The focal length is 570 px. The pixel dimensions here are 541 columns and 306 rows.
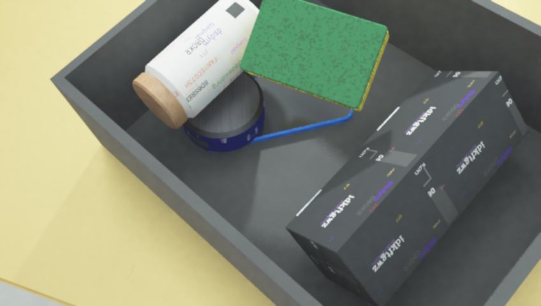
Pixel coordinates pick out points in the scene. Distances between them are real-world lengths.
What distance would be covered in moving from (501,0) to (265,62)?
0.307 m

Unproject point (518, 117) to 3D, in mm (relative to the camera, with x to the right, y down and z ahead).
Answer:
(213, -30, 492)

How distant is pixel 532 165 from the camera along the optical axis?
537mm

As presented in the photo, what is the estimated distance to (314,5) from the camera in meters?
0.492

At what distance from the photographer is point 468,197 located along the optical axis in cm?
47.5

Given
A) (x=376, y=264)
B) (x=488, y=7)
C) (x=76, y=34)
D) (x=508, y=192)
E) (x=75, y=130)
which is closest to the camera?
(x=376, y=264)

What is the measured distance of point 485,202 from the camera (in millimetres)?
525

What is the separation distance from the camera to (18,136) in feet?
2.079

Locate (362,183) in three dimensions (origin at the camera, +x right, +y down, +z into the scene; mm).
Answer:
(74, 25, 465)

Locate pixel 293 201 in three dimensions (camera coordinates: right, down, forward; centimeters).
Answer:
(2.2, 4.6, 55.1)

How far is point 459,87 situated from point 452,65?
0.093 m

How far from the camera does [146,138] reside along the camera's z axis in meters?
0.607

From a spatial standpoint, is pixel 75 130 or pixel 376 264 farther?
pixel 75 130

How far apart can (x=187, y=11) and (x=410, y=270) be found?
1.085ft

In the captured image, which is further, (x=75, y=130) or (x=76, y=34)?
(x=76, y=34)

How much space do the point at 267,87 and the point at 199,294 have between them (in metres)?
0.225

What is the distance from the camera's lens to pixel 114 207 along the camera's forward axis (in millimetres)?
576

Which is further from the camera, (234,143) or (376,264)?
(234,143)

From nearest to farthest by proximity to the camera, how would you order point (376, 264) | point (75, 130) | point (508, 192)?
point (376, 264), point (508, 192), point (75, 130)

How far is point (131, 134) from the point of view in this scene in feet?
2.007

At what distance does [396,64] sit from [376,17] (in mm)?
54

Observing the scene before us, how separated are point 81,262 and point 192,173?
0.137m

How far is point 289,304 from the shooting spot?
43.0 cm
